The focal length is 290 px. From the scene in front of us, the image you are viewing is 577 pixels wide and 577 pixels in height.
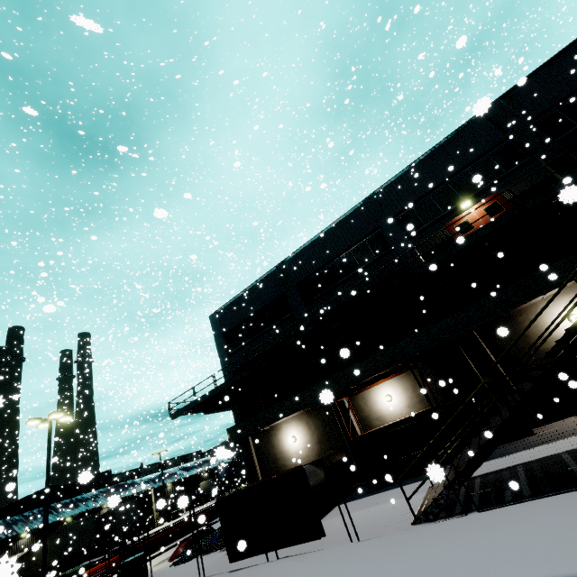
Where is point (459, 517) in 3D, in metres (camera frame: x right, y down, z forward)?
(4.13, 5.52, 6.97)

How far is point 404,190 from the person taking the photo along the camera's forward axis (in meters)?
18.3

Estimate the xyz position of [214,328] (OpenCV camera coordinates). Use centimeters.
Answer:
(-645, 348, 2502)

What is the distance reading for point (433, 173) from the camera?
691 inches

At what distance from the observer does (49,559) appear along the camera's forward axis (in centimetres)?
3092

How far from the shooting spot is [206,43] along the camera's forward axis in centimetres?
540

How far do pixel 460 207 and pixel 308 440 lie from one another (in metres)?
16.6

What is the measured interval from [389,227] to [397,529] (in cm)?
1498

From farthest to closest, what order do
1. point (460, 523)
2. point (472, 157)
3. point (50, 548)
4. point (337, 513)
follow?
point (50, 548) → point (472, 157) → point (337, 513) → point (460, 523)

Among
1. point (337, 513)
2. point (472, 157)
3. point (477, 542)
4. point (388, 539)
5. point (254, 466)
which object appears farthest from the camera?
point (254, 466)

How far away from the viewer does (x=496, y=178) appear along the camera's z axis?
51.1 ft

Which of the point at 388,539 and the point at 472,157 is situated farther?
the point at 472,157

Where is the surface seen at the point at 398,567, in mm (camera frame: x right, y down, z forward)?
(2194, 5542, 5730)

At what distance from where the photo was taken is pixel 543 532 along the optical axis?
16.3ft

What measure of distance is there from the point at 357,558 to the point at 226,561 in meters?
7.90

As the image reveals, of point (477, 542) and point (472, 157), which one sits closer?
point (477, 542)

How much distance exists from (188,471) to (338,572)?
224ft

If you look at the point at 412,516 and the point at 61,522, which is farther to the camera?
the point at 61,522

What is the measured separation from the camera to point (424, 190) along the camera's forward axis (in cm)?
1762

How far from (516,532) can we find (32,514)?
5706 cm

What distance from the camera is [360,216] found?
19.7 meters

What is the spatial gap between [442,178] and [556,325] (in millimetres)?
12830

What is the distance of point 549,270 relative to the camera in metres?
12.4
